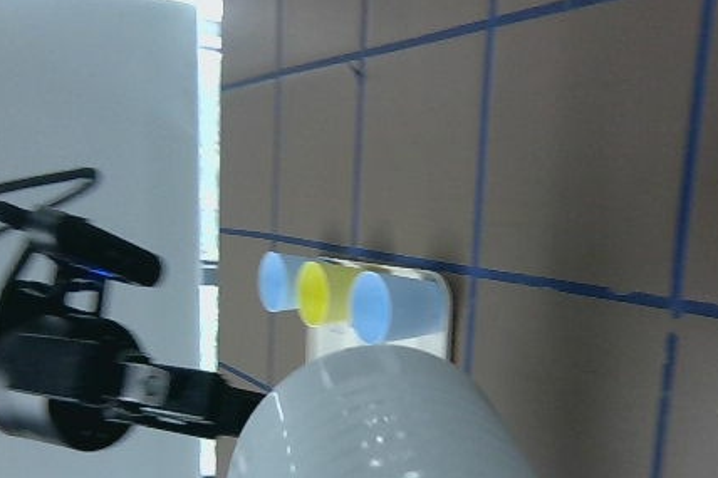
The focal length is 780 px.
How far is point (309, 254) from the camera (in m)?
1.09
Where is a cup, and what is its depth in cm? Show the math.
Position in the image: (395, 307)
Edges: (351, 307), (443, 307)
Span in pixels = 443 - 351 = 92 px
Actual span ≈ 10.0 cm
Depth = focal length * actual span / span in pixels = 780 * 10.0 / 92 = 84.8 cm
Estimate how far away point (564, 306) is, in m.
0.69
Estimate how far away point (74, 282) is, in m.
0.46
